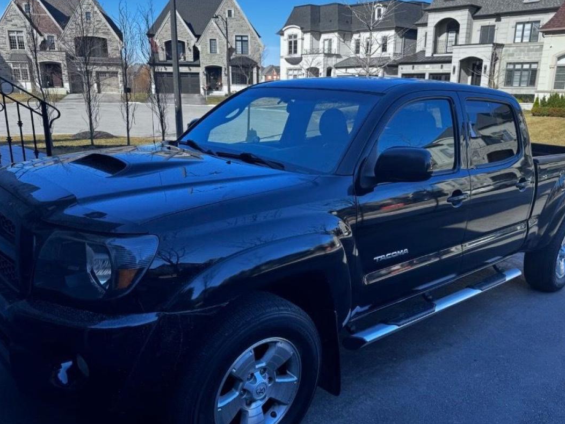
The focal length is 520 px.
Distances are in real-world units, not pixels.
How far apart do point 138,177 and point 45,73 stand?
19234mm

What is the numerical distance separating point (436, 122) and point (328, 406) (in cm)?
204

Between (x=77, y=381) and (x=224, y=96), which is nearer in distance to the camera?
(x=77, y=381)

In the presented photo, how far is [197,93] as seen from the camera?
178ft

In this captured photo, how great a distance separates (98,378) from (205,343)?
46 centimetres

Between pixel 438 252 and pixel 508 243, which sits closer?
pixel 438 252

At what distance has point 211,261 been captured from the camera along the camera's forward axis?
88.5 inches

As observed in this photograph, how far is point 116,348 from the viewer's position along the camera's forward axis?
2081mm

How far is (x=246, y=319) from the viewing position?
2348 millimetres

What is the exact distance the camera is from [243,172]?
2.92m

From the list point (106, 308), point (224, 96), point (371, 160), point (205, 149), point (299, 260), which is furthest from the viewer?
point (224, 96)

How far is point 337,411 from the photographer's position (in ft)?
10.3

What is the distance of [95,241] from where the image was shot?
2156mm

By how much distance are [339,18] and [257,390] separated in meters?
60.3

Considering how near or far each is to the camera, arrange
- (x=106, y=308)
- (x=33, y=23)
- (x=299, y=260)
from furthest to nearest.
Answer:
(x=33, y=23)
(x=299, y=260)
(x=106, y=308)

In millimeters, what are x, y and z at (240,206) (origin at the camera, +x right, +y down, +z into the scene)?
(-199, -27, 2450)

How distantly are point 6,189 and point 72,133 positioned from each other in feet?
54.7

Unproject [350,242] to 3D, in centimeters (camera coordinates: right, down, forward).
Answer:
(38, 17, 285)

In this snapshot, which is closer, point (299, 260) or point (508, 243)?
point (299, 260)

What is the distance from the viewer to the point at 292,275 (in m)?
2.56

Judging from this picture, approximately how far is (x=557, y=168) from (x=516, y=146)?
0.67 m

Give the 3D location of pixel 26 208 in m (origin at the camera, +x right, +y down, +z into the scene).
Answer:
(-1.21, -0.01, 2.45)

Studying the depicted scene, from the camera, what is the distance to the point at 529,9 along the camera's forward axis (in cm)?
4076
